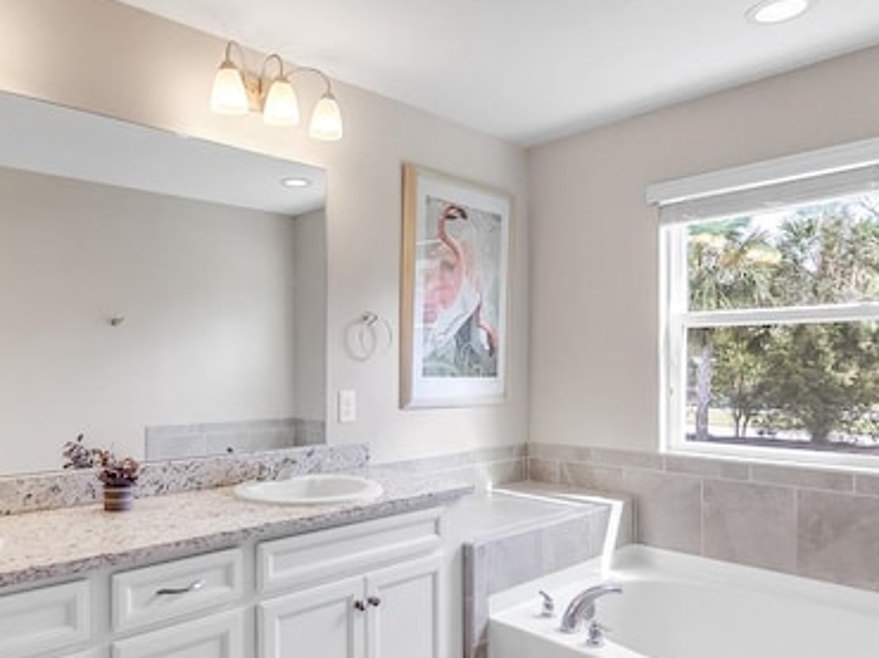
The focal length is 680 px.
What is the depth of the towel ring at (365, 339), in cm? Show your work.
Edge pixels: (345, 352), (388, 321)
Actual span ≈ 20.4 cm
Apparent span = √((388 - 345)² + (352 - 321)²) = 53 px
Distance from the camera = focal length · actual span / apparent span = 680 · 20.4 / 53 = 261.7 cm
